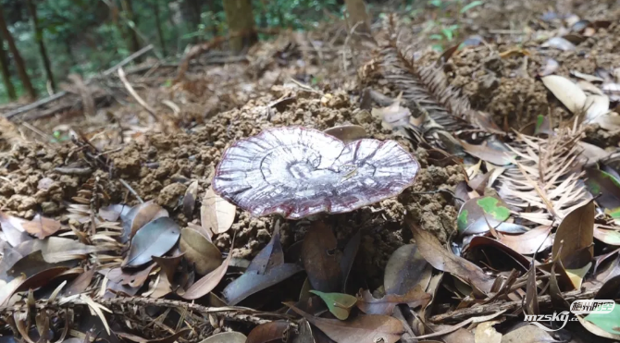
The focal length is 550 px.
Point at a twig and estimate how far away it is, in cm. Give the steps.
Pixel: (508, 306)
Edges: (430, 319), (597, 291)
Apparent size = √((597 − 430)² + (319 − 291)²) = 169 px
Real size ≈ 9.0 cm
Depth = focal length × real size ÷ apparent size = 550 × 9.0 ÷ 169 = 29.3 cm
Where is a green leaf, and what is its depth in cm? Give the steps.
Pixel: (338, 303)
Edges: (310, 291), (350, 309)
Apparent size = √((350 − 310)² + (309 − 291)²) = 44 px
Real size ≈ 2.4 cm
Depth = focal length × real size ÷ apparent size = 550 × 2.4 ÷ 44 = 30.0 cm
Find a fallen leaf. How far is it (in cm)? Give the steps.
Pixel: (449, 259)
Edges: (405, 221), (489, 289)
Apparent size = √((489 − 405)² + (289 − 221)²) = 108 px
Real size ≈ 6.3 cm
Depth = focal length × real size ÷ apparent size = 550 × 6.3 ÷ 108 = 32.1 cm
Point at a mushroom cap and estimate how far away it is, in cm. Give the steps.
Pixel: (311, 173)
Edges: (215, 175), (418, 167)
Apparent size = √((418 − 215)² + (175 − 167)²) = 203 px
Real size ≈ 11.8 cm
Depth = focal length × real size ÷ apparent size = 550 × 11.8 ÷ 203 = 32.0 cm
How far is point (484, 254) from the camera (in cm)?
33.2
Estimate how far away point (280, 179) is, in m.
0.32
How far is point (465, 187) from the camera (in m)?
0.39
